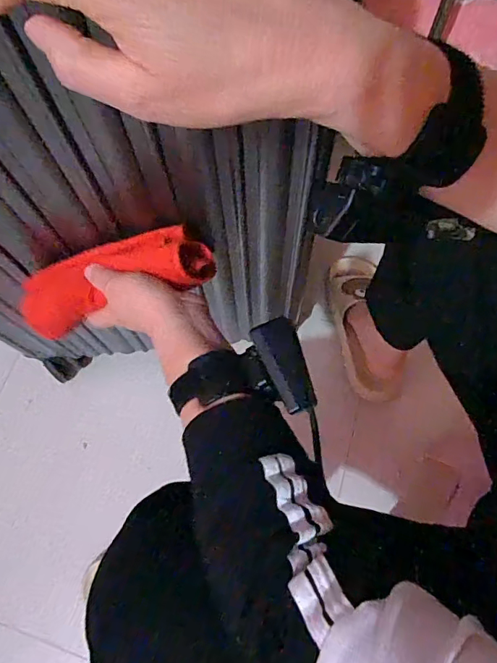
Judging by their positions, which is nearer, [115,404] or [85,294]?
[85,294]

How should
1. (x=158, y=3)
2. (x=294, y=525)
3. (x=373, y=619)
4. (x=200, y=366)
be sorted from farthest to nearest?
1. (x=200, y=366)
2. (x=294, y=525)
3. (x=373, y=619)
4. (x=158, y=3)

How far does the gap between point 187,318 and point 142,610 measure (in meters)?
0.200

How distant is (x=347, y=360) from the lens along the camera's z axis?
79.0cm

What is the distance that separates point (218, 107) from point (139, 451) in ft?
2.230

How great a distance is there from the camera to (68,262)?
441mm

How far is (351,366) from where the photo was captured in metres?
0.786

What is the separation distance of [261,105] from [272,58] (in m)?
0.018

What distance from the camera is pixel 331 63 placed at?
183 mm

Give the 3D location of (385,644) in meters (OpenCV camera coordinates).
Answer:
(0.050, 0.113, 0.176)

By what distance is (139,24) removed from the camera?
16.4 cm

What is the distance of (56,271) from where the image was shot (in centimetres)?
44.5

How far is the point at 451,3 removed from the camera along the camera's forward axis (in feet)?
2.206

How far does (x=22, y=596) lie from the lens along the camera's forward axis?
0.714m

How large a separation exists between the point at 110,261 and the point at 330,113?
274 millimetres

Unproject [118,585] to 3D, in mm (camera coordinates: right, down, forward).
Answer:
(-86, 167, 316)

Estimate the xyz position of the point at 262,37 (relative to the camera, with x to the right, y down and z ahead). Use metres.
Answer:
(0.005, -0.110, 0.172)

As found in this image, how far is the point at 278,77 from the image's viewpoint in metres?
0.181

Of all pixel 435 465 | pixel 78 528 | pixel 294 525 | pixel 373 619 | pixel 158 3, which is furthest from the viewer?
pixel 78 528

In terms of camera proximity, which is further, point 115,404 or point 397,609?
point 115,404

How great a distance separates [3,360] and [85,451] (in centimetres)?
21.4

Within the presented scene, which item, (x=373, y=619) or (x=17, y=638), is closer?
(x=373, y=619)

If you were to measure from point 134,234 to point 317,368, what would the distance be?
556mm
